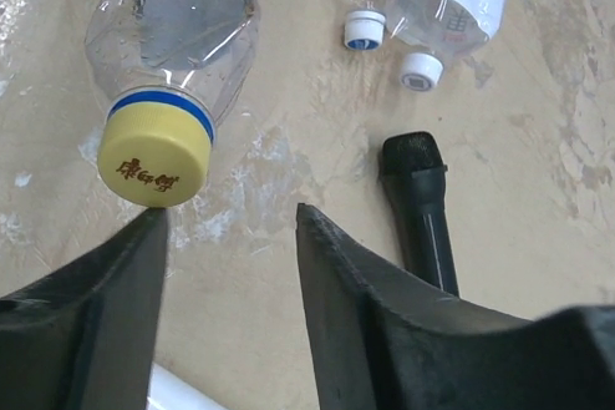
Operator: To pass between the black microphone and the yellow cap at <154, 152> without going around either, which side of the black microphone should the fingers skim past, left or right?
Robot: Left.
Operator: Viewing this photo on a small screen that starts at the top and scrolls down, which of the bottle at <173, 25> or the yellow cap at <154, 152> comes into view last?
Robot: The yellow cap.
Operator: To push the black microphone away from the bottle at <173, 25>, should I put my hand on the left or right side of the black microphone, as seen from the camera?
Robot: Left.
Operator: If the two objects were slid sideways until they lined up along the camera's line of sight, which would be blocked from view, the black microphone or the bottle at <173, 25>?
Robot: The black microphone.
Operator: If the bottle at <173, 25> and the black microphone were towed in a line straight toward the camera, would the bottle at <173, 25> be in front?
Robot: Yes.
